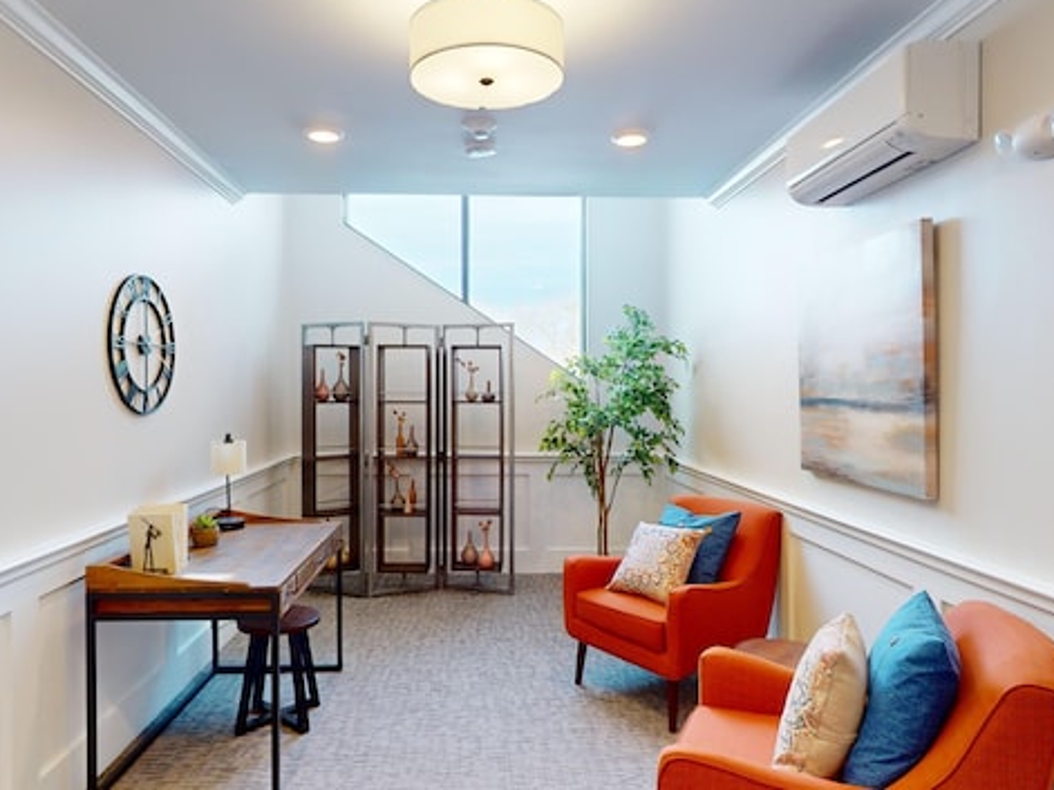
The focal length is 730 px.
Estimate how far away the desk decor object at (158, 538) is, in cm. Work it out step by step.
Edges: (159, 503), (159, 573)
Real size: about 23.9 cm
Size in pixels = 573 - 503 = 70 px
Depth = focal length * real size / size in pixels = 730 * 23.9 / 70 = 249.2 cm
